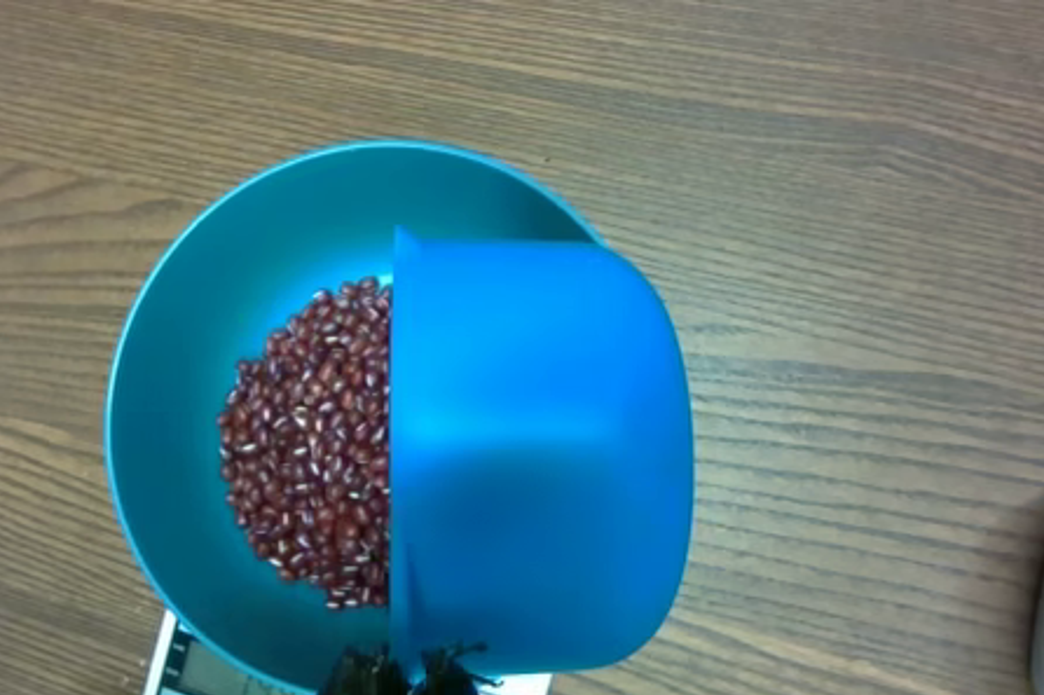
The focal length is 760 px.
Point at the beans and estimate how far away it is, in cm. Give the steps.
Position in the image: (303, 457)
Endpoints: (303, 578), (306, 307)
Apparent size = √((306 − 303)² + (578 − 307)²) = 271 px
Real size ≈ 10.0 cm
Distance = focal length × real size ÷ apparent size = 760 × 10.0 ÷ 271 = 28.0 cm
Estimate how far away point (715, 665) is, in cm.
29.7
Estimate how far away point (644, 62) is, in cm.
33.5
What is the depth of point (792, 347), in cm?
31.0
